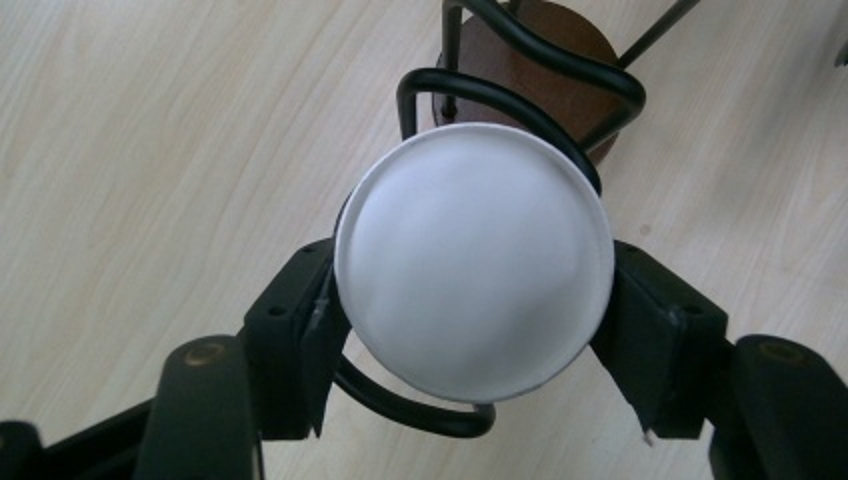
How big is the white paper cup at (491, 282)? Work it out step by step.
Actual size ≈ 5.2 cm
Edges: (390, 152), (559, 370)
Apparent size = √((559 - 390)² + (370 - 152)²) = 276 px
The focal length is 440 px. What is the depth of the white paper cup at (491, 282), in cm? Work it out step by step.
Depth = focal length · actual size / apparent size = 440 · 5.2 / 276 = 8.3 cm
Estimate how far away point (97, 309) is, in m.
0.241
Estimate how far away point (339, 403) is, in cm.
23.9
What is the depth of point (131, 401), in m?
0.239
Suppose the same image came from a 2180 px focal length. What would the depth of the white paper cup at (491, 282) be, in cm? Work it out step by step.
Depth = focal length · actual size / apparent size = 2180 · 5.2 / 276 = 41.1 cm
